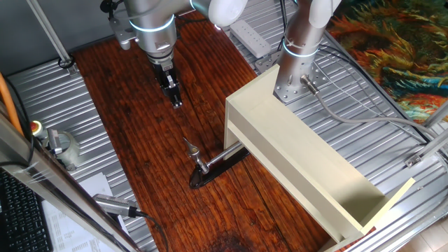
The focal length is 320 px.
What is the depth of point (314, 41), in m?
1.057
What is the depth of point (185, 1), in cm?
68.3
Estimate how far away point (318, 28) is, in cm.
100.6
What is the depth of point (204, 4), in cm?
65.5
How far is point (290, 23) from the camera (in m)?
1.046
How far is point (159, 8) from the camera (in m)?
0.669
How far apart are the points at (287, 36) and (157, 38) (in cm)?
51.8
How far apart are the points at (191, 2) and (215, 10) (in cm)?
7.2
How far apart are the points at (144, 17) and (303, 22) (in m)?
0.528
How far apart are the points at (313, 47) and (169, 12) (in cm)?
56.2
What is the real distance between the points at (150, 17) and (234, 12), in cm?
17.7
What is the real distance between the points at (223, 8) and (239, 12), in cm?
5.7
